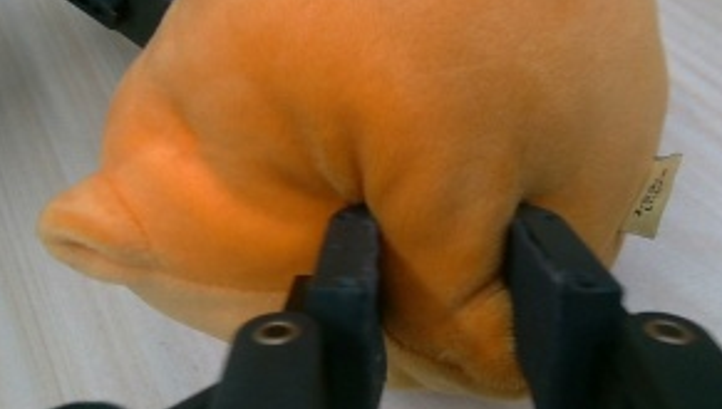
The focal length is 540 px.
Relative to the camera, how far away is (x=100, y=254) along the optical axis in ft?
0.317

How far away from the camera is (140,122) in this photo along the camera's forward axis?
0.303 feet

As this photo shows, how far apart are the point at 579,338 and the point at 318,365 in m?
0.035

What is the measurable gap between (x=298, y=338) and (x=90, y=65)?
21.2 centimetres

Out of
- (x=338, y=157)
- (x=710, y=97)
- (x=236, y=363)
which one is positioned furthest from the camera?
(x=710, y=97)

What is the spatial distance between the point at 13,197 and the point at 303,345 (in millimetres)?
194

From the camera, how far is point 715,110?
0.165 m

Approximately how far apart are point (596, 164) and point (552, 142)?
0.041 ft

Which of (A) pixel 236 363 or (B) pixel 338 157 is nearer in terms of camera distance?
(A) pixel 236 363

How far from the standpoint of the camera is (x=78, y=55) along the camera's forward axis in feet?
0.787

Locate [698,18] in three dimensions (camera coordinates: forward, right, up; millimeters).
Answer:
(180, 118, 65)

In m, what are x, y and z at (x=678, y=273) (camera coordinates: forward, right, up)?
(0.147, 0.090, -0.020)

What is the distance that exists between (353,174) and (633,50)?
0.050 meters

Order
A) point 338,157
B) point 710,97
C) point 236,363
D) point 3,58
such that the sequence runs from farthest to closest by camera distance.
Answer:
point 3,58 → point 710,97 → point 338,157 → point 236,363

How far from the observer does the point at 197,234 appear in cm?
9.1

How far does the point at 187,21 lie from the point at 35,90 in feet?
0.615

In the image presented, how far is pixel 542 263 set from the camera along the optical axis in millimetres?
74

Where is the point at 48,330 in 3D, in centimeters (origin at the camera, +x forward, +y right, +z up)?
(18.4, -10.3, -4.2)

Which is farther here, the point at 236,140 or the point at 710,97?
the point at 710,97

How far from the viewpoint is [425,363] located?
0.098 m

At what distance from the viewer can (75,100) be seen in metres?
0.228

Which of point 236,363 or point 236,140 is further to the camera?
point 236,140

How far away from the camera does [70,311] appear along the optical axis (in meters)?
0.186
